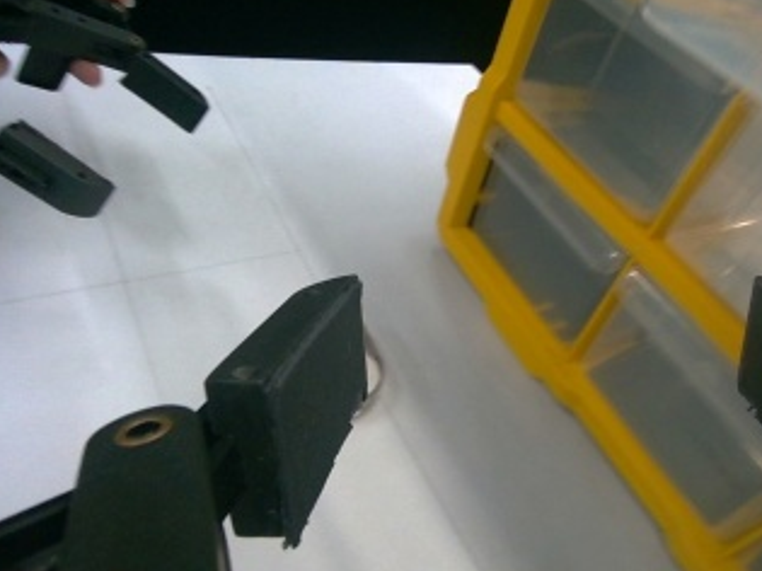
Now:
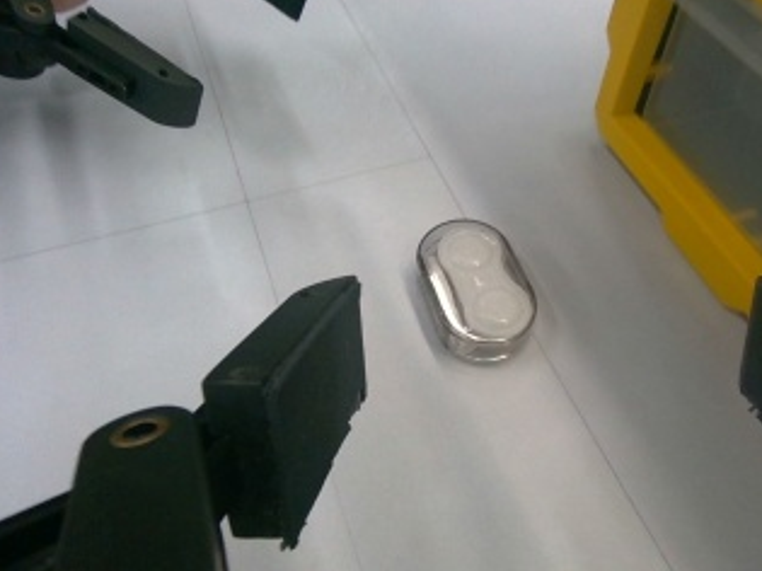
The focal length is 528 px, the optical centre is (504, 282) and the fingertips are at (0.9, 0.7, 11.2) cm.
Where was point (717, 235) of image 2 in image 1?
[524, 322]
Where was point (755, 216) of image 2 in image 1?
[551, 308]
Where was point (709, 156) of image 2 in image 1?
[518, 262]
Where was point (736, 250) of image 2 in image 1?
[537, 333]
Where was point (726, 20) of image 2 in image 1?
[523, 174]
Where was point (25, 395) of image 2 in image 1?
out of view
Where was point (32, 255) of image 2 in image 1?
out of view
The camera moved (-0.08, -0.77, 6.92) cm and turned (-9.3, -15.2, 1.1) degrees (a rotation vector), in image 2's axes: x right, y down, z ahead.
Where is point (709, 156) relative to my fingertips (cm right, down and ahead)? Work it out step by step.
In image 1: (518, 262)
Lens distortion: small
With the camera's turn undone = (518, 262) rotated by (9.3, 15.2, -1.1) degrees = (663, 170)
Shift in x = 663 - 709 = -46 px
Pixels from centre = 663 - 504 = 159 px
Depth = (focal length * move right - pixels from centre * move ahead) / shift = (528 * (-0.08) - 159 * 6.92) / (-46) = (-42.24 - 1100.28) / (-46) = -1142.52 / (-46) = 24.8 cm
Right of the camera = (x - centre x) * depth / focal length = (709 - 504) * 24.8 / 528 = 9.6 cm
Down from the camera = (y - centre y) * depth / focal length = (156 - 282) * 24.8 / 528 = -5.9 cm
From the fingertips = (right, down, depth) - fingertips = (9.6, -5.9, 24.8) - (0.9, 0.7, 11.2) = (8.7, -6.6, 13.6) cm
If I closed now, would that point be between the fingertips? no
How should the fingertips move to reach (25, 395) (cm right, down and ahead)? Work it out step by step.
In image 1: out of view, so can't triangulate
Depth by eye ≈ 18.7 cm
Right of the camera ≈ -17.1 cm
Down from the camera ≈ 4.1 cm
From the fingertips = (right, down, depth) - fingertips = (-17.1, 4.1, 18.7) - (0.9, 0.7, 11.2) = (-18.0, 3.4, 7.5) cm
If I closed now, would that point be between the fingertips? no
